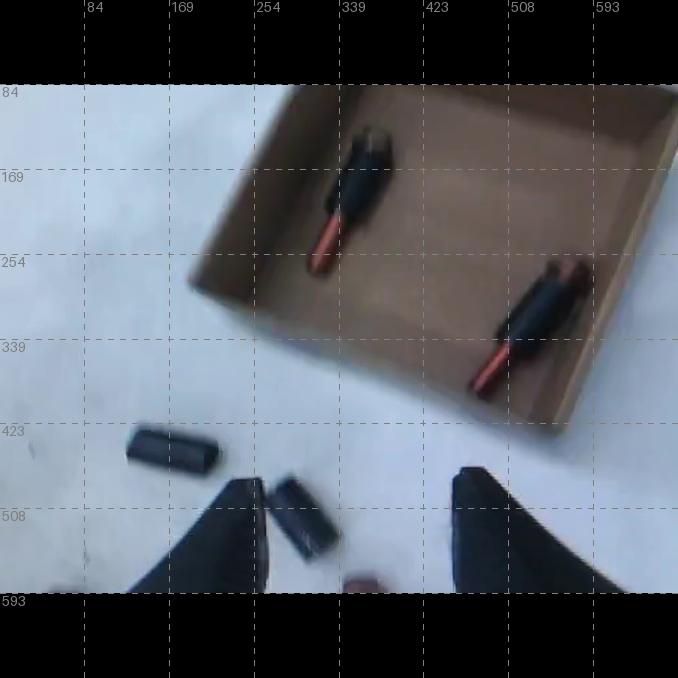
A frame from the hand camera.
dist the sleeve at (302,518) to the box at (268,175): 13.1 cm
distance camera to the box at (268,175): 25.4 cm
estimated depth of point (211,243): 24.0 cm
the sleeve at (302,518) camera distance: 23.9 cm
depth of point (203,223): 27.9 cm
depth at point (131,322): 27.6 cm
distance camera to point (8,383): 27.9 cm
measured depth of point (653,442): 24.3 cm
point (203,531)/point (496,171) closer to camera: point (203,531)
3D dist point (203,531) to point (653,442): 21.0 cm
